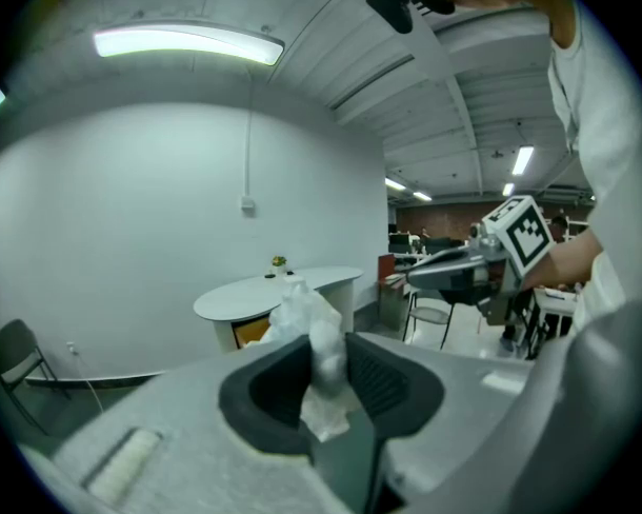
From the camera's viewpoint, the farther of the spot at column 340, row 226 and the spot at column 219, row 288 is the spot at column 340, row 226.
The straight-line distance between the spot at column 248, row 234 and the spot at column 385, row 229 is 1.75 meters.
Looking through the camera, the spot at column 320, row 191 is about 1.41 meters away.
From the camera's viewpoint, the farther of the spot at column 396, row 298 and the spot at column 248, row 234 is the spot at column 396, row 298.
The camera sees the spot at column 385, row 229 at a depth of 2.08 meters.
